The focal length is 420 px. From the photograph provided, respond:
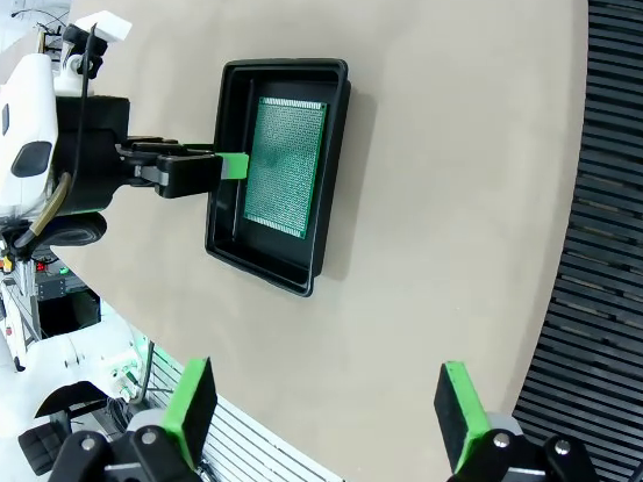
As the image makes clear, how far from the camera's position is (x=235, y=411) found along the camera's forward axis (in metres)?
0.683

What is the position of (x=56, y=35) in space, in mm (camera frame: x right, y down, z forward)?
(-2084, -1645, 2518)

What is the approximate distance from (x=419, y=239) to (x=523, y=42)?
0.165 m

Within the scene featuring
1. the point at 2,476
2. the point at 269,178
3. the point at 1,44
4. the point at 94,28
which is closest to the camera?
the point at 94,28

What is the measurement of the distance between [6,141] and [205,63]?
0.909 feet

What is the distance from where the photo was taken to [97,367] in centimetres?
78.4

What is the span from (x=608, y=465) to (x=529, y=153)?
0.223 metres

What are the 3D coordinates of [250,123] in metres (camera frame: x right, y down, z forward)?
(-0.069, -0.114, 0.389)

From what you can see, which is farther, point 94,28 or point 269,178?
point 269,178

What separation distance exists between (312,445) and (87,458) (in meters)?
0.357

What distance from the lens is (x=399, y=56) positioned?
295 millimetres

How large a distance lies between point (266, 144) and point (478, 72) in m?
0.202

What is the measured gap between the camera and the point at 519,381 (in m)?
0.267

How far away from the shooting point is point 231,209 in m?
0.411

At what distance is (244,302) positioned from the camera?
1.401ft

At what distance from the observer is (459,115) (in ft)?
0.903

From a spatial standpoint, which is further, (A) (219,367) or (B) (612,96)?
(A) (219,367)

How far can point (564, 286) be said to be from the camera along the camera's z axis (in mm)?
225

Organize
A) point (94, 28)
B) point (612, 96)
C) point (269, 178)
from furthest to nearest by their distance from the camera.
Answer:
1. point (269, 178)
2. point (94, 28)
3. point (612, 96)

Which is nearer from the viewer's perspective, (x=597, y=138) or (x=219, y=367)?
(x=597, y=138)

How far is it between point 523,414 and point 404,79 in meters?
0.258

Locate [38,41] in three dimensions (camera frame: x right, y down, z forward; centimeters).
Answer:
(-113.8, -82.1, 126.3)

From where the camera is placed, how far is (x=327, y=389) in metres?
0.373
